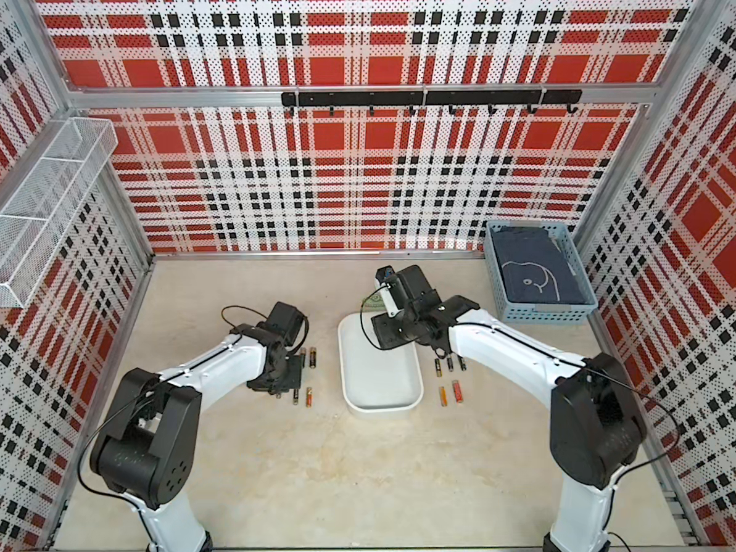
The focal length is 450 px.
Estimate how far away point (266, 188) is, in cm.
113.5
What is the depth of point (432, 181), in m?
1.124
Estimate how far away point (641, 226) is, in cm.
100.4
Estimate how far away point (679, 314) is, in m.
0.894
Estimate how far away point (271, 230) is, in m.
1.248
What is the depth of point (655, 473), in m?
0.881
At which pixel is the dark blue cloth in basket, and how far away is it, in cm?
(534, 266), 109.6 cm
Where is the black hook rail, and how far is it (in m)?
(490, 98), 0.903 m
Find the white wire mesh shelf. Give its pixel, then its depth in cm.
(2, 267), 69.7 cm
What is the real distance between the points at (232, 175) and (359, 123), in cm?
33.3
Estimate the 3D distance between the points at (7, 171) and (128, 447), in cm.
57.9
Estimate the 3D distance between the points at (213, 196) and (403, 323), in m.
0.647
